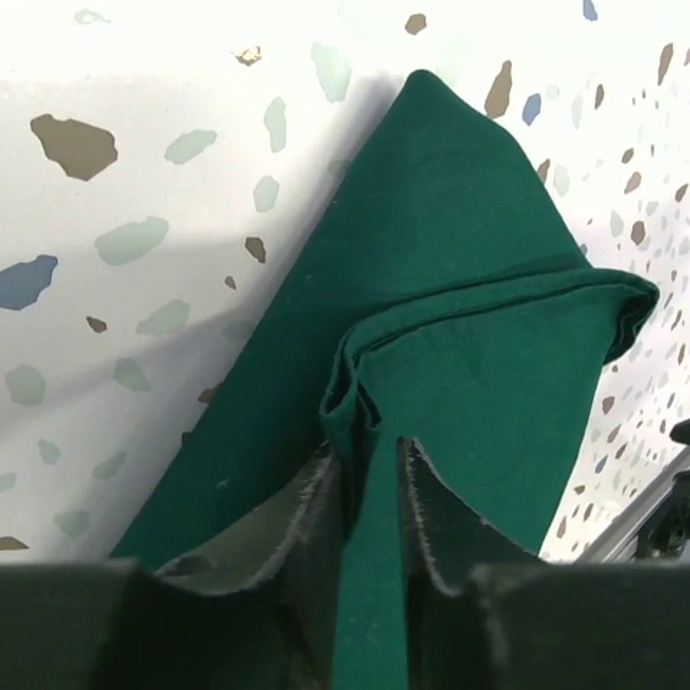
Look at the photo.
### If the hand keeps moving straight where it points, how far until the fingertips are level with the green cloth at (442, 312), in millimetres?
71

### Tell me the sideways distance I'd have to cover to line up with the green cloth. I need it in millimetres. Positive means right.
+23

